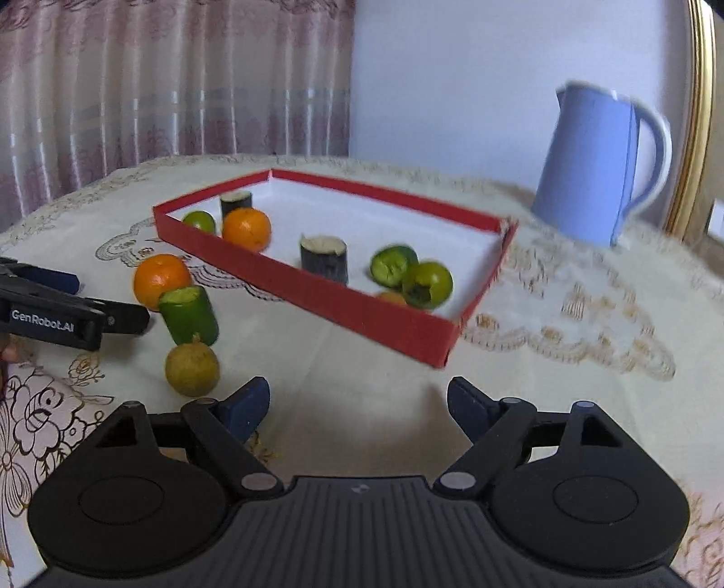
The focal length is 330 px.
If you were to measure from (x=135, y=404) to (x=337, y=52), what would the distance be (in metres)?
1.435

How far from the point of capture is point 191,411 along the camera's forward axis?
0.082 metres

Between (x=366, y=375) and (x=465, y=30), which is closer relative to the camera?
(x=366, y=375)

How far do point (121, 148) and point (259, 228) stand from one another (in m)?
0.852

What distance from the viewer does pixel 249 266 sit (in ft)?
0.763

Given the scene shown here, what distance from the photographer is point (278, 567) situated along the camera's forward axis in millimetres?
36

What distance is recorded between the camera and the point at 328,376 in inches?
7.08

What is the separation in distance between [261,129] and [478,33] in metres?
0.801

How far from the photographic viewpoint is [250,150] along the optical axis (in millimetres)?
1006

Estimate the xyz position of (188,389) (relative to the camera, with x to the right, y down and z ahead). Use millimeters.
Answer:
(-85, 43, 150)

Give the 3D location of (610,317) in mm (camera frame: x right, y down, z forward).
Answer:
(225, 14, 244)

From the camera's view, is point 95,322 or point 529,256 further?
point 529,256

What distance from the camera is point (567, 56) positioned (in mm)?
660

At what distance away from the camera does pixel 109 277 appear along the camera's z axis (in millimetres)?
246

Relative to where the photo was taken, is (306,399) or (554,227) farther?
(554,227)

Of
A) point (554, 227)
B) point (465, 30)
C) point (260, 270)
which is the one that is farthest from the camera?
point (465, 30)

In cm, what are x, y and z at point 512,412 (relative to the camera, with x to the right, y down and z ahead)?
(4.2, 3.0, 8.3)

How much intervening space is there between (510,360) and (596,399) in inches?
2.56

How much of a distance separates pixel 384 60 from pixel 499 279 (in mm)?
1164

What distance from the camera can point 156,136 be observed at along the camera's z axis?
78.8 centimetres

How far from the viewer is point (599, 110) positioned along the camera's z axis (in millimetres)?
315

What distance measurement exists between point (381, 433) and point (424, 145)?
3.830 ft

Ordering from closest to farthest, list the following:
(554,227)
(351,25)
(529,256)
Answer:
(529,256)
(554,227)
(351,25)
